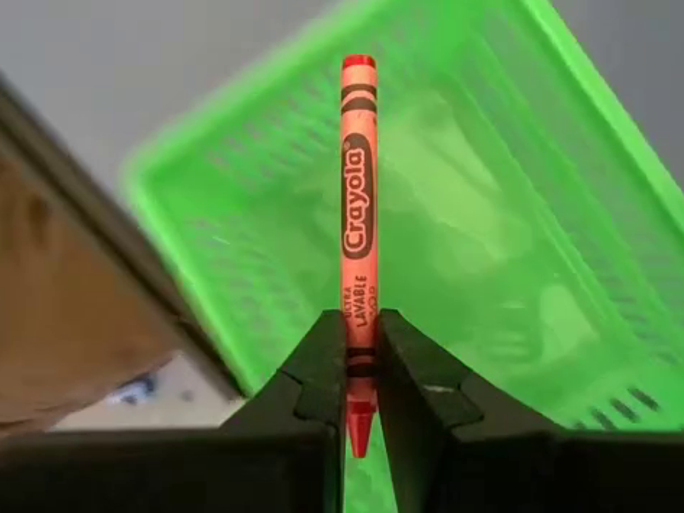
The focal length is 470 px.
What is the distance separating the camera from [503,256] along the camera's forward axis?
172mm

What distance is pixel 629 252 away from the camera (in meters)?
0.148

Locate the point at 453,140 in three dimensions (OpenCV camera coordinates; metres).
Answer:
(0.040, -0.041, 0.171)

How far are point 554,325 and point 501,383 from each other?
0.029 metres

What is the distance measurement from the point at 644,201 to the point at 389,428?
0.313ft

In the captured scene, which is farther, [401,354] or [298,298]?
[298,298]

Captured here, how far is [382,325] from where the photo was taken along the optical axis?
9.3 centimetres

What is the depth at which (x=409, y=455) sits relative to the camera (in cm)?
8.1

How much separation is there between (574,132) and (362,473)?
0.380ft

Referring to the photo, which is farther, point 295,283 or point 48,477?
point 295,283

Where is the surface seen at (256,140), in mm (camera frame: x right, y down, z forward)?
(-26, -35, 143)

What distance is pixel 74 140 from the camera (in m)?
0.193

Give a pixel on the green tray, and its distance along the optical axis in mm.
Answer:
(540,243), 171 mm

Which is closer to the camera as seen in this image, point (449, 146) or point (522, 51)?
point (522, 51)

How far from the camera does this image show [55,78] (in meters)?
0.190

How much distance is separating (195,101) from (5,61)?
0.088 meters

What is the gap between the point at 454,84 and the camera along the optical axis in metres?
0.168

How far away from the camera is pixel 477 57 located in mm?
157
